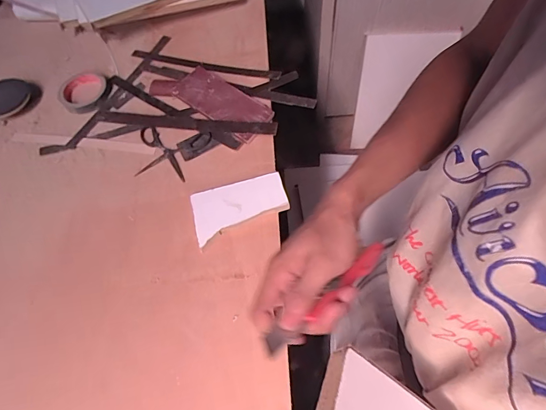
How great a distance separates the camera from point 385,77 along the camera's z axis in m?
1.36

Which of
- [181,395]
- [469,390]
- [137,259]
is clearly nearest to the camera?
[469,390]

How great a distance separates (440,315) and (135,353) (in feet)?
1.27

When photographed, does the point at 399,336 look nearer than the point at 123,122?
Yes

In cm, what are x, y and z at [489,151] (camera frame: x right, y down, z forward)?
(13.7, -3.4, 23.6)

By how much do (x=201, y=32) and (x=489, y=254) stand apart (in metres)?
0.74

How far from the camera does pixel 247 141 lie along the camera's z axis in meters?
0.64

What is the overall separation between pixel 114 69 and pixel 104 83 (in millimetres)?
38

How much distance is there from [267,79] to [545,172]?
1.902ft

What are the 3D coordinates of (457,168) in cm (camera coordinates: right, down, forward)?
(13.1, -2.7, 26.6)

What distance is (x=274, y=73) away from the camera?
69.3 cm

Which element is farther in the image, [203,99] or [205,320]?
[203,99]

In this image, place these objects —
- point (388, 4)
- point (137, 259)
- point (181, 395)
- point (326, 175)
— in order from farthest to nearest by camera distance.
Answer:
1. point (326, 175)
2. point (388, 4)
3. point (137, 259)
4. point (181, 395)

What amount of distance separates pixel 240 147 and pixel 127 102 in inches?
9.75

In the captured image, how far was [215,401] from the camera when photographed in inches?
18.46

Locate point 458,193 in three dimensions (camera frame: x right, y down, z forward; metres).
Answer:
(0.134, -0.009, 0.271)

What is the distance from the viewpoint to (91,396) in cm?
46.9

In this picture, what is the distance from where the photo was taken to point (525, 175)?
19.9cm

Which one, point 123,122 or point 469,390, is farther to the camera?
point 123,122

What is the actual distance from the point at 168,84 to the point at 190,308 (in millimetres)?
431

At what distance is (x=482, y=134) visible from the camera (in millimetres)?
238

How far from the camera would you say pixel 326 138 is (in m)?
1.73

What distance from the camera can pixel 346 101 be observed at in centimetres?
158.0
